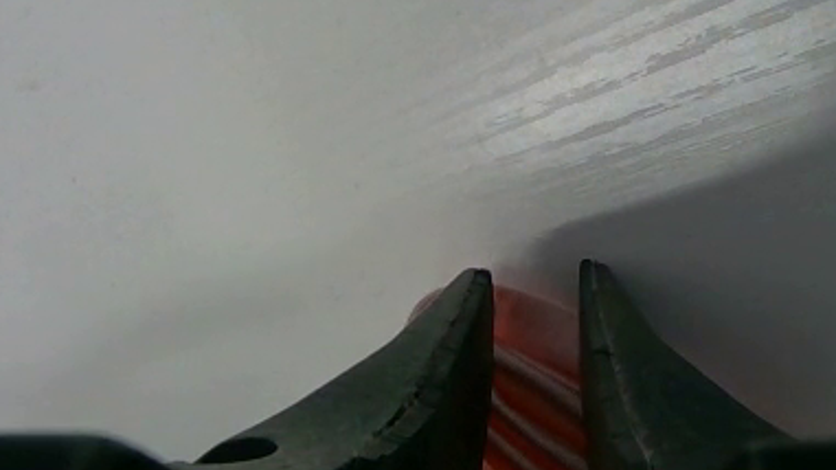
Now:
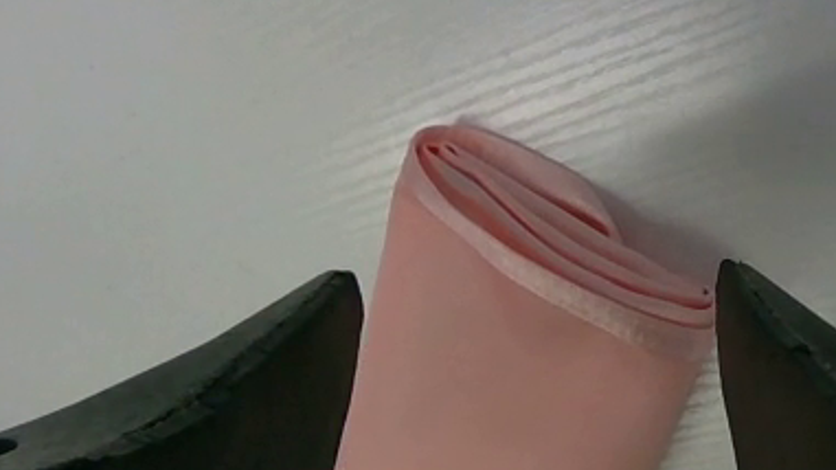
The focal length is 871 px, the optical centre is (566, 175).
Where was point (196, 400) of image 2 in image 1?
on the gripper
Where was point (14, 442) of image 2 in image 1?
on the gripper
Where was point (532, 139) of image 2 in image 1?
hidden
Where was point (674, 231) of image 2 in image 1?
out of view
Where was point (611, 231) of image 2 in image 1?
out of view
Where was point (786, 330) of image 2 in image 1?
on the gripper
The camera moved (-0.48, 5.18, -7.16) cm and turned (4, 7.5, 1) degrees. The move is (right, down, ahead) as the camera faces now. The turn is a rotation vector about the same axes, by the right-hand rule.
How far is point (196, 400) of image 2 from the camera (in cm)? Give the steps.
Match in image 1: it moves with the camera, so can't triangulate
Depth: about 8.9 cm
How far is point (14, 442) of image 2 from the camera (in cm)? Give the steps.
Match in image 1: it moves with the camera, so can't triangulate
Depth: about 7.7 cm
